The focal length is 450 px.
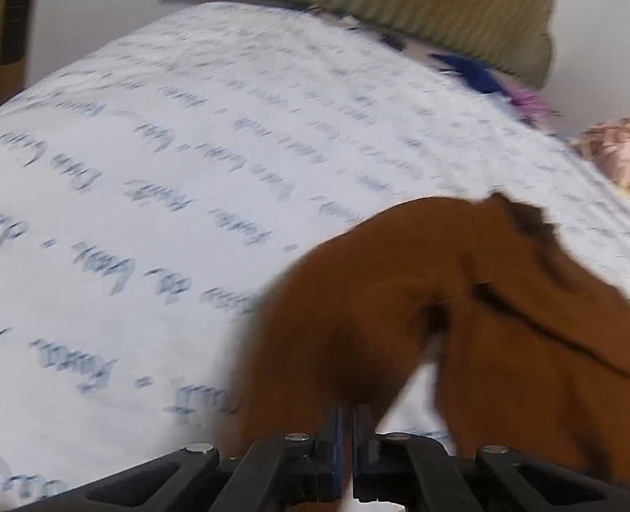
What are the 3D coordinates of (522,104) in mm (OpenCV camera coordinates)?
(683, -528, 1323)

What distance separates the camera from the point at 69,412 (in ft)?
0.556

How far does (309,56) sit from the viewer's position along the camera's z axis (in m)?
0.616

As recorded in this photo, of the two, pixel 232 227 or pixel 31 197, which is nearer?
pixel 31 197

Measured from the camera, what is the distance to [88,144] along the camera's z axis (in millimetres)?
282

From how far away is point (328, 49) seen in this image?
679 millimetres

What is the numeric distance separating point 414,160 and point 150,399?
0.416 meters

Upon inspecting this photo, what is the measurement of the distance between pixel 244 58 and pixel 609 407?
1.858 ft

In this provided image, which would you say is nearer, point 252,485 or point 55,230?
point 252,485

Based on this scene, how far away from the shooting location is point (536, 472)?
7.3 centimetres

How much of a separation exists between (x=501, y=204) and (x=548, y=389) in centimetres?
25.9

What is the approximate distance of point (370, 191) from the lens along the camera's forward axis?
41.7 cm

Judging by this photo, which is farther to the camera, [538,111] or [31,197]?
[538,111]

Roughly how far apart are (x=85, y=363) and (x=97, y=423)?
0.103ft

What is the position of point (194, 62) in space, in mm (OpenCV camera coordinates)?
(-139, -224, 467)

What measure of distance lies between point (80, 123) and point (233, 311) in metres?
0.189

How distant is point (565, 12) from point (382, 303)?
246.5 centimetres

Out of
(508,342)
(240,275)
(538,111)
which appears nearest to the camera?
(240,275)

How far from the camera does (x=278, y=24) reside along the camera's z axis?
2.282ft

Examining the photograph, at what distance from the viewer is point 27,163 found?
243mm

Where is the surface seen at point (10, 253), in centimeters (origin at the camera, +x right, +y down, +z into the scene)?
(-16.6, -0.6, 20.2)

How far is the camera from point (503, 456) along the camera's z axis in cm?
8.1

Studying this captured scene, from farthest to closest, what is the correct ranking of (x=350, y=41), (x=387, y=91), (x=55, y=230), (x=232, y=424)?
(x=350, y=41) → (x=387, y=91) → (x=55, y=230) → (x=232, y=424)
